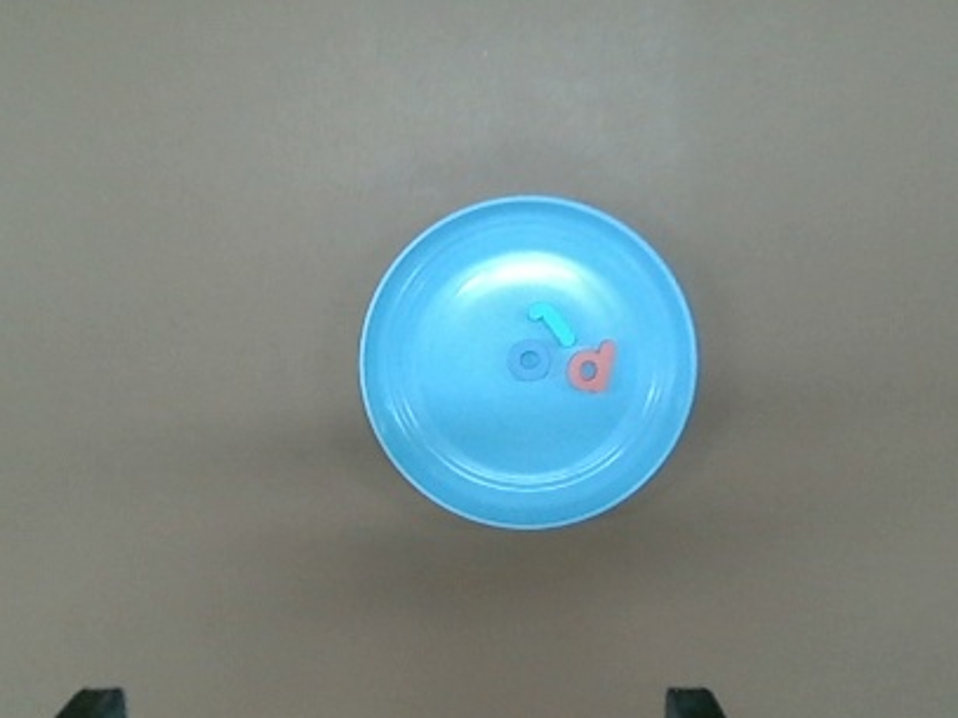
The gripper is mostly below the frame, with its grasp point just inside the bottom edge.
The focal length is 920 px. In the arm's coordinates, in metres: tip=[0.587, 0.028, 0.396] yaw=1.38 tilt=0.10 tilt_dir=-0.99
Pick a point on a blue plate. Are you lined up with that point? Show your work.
Blue plate: pixel (530, 354)
Where the gripper would land: (488, 362)
Error right in the picture ≈ 0.026 m
Error up in the picture ≈ 0.005 m
Picture right, in the arm's axes = (cos(yaw), sin(yaw)) = (cos(1.38), sin(1.38)) = (0.190, 0.982)
Picture up, in the arm's axes = (-sin(yaw), cos(yaw)) = (-0.982, 0.190)
Move = error right × picture right + error up × picture up = 0.026 × (0.190, 0.982) + 0.005 × (-0.982, 0.190) = (0.000, 0.026) m
Target = tip + move = (0.587, 0.028) + (0.000, 0.026) = (0.587, 0.054) m
Length of the move = √(0.000² + 0.026²) = 0.026 m
Lined up (within 0.02 m)? 0.026 ≥ 0.02, so no
